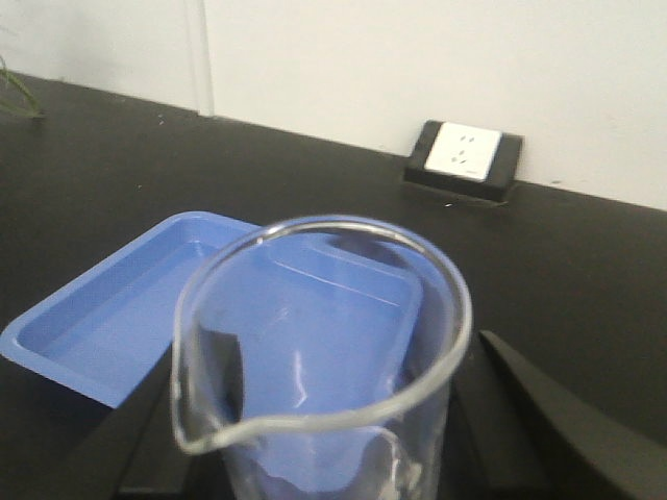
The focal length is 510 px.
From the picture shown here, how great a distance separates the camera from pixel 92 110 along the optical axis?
990 mm

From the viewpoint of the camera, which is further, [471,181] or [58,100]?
[58,100]

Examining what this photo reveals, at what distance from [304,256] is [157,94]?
1.013 m

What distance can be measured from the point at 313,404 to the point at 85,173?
28.83 inches

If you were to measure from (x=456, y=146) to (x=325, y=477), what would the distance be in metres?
0.709

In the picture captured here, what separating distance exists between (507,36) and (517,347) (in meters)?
0.435

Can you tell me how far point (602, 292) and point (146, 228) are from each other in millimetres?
524

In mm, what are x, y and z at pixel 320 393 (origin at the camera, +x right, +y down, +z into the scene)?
(-4, 43, 139)

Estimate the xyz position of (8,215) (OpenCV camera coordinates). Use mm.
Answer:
(-409, -22, 654)

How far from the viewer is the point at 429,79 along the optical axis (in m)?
0.770

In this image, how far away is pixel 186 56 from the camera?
96.0 cm

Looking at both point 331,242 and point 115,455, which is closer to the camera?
point 115,455

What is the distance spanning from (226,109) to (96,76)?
336 mm

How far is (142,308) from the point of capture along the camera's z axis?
1.651 feet

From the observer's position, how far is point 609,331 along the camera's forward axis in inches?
19.61

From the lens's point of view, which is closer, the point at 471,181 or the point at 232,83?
the point at 471,181

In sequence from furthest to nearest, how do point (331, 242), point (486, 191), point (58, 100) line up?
1. point (58, 100)
2. point (486, 191)
3. point (331, 242)

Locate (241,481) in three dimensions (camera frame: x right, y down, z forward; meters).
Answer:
(-0.016, 0.044, 0.091)

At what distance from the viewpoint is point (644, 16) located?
2.030 ft

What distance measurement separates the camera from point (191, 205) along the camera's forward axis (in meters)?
0.682

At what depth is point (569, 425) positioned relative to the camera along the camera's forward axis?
0.255 feet

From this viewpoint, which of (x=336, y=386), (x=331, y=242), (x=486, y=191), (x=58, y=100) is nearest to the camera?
(x=331, y=242)

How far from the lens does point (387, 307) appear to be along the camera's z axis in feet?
1.446
